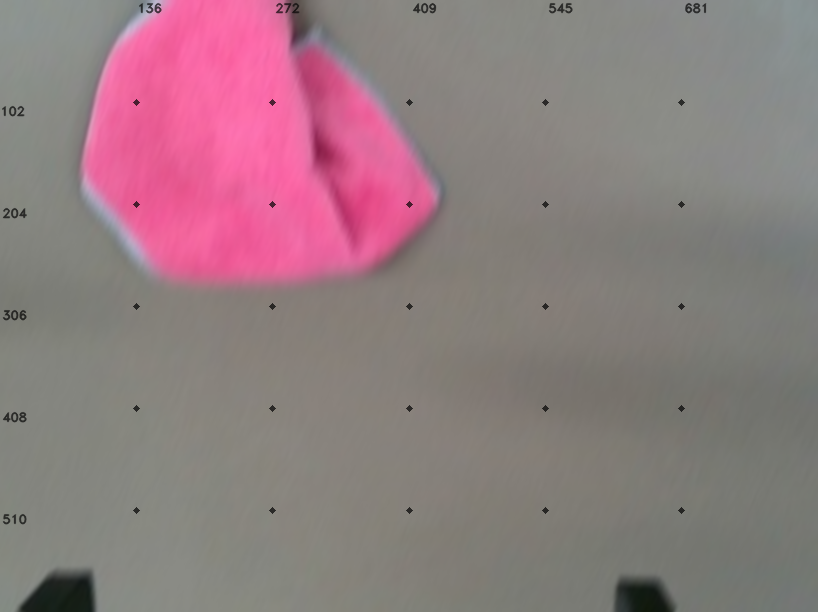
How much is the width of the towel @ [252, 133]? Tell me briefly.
Roughly 161 millimeters.
